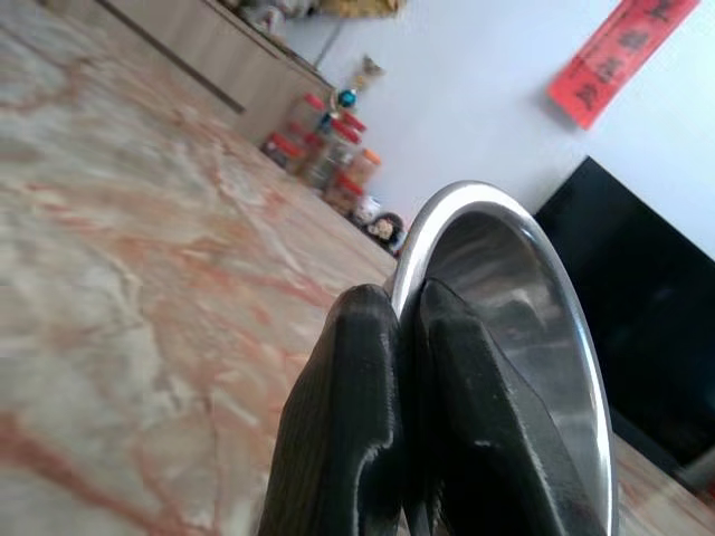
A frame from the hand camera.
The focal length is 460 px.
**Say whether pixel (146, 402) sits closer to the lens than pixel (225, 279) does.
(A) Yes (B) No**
(A)

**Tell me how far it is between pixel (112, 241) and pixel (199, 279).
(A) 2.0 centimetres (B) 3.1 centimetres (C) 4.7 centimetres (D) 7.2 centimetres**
(D)

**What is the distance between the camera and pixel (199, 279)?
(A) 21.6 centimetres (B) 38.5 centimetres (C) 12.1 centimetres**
(B)

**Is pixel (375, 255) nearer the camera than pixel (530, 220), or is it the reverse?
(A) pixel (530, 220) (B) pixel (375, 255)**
(A)

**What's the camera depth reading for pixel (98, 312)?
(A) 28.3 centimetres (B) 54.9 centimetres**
(A)

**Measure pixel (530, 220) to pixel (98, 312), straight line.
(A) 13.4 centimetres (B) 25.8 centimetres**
(B)

